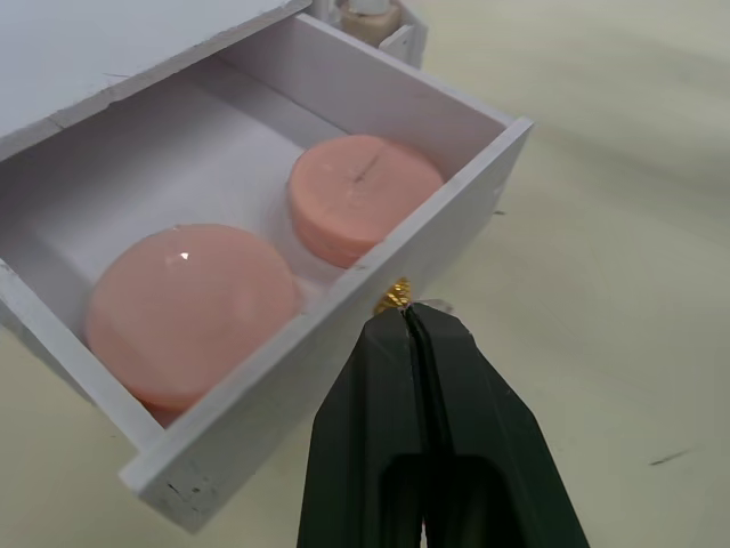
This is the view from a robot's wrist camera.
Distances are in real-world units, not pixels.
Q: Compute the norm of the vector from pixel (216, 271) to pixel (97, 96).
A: ~6.0 cm.
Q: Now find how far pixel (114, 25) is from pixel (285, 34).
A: ~6.3 cm.
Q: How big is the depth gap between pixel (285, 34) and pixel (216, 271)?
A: ~5.7 cm.
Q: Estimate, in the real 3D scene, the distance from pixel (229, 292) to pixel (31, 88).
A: ~8.0 cm.
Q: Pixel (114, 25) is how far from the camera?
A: ~14.8 cm.
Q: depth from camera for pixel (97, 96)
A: ~12.5 cm.
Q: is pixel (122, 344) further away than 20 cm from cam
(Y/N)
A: N.
